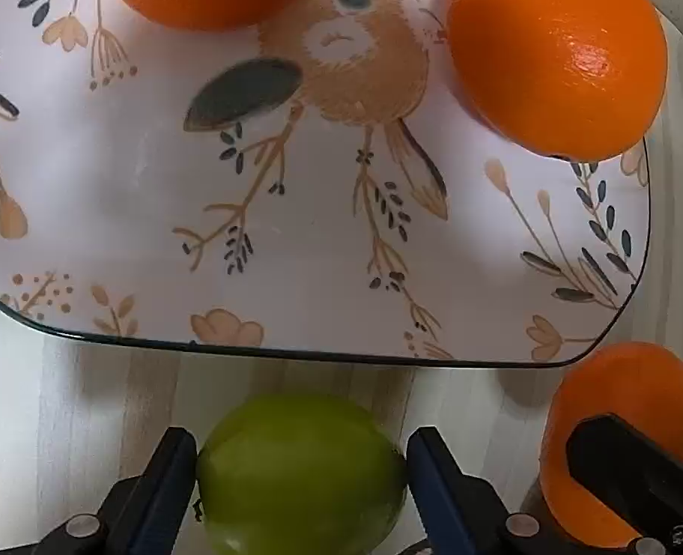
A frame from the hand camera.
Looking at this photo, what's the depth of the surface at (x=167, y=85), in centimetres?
14 cm

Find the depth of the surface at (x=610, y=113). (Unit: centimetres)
13 cm

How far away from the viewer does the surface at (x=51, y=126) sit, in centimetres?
12 cm

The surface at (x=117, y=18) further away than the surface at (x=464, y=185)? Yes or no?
no

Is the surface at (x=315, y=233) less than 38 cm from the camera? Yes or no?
yes

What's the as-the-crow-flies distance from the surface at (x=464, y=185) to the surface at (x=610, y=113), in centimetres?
7 cm

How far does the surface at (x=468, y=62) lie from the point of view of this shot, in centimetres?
16 cm

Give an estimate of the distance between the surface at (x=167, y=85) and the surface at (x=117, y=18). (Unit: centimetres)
3 cm

